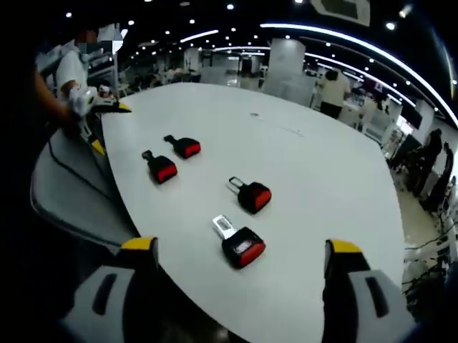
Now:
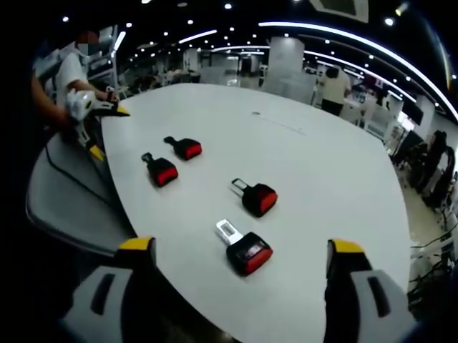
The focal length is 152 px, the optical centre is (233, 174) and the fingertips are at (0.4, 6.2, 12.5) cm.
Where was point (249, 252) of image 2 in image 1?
[243, 245]
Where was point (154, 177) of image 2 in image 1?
[155, 174]
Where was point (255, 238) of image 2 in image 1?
[249, 232]
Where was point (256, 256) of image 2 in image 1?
[250, 250]
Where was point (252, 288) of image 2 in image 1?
[247, 281]
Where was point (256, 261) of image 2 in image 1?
[250, 255]
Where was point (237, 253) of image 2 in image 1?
[232, 246]
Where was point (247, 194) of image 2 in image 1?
[243, 192]
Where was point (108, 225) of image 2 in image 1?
[109, 219]
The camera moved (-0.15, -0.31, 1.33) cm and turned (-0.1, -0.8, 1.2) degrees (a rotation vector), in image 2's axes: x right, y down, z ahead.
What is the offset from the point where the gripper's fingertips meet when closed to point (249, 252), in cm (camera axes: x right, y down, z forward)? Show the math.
Same point in image 1: (243, 245)
Lens distortion: small
Corrected for the turn = (243, 245) rotated by (0.1, 0.8, -1.2) degrees = (247, 245)
Disparity in y = 245 − 252 = -7 px, too small to triangulate
Depth by eye ≈ 17.7 cm
Right of the camera ≈ 2.0 cm
Down from the camera ≈ 10.0 cm
Offset = (right, down, depth) − fingertips = (2.0, 10.0, 17.7) − (0.4, 6.2, 12.5) = (1.6, 3.8, 5.2) cm
Would the fingertips close on that exact spot? no
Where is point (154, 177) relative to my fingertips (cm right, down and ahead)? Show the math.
Same point in image 1: (155, 174)
Lens distortion: small
Corrected for the turn = (155, 174) rotated by (0.1, 0.8, -1.2) degrees = (158, 175)
Disparity in x = 158 − 154 = 4 px, too small to triangulate
Depth by eye ≈ 27.9 cm
Right of the camera ≈ -16.1 cm
Down from the camera ≈ 0.5 cm
Offset = (right, down, depth) − fingertips = (-16.1, 0.5, 27.9) − (0.4, 6.2, 12.5) = (-16.5, -5.7, 15.4) cm
Would the fingertips close on that exact spot? no
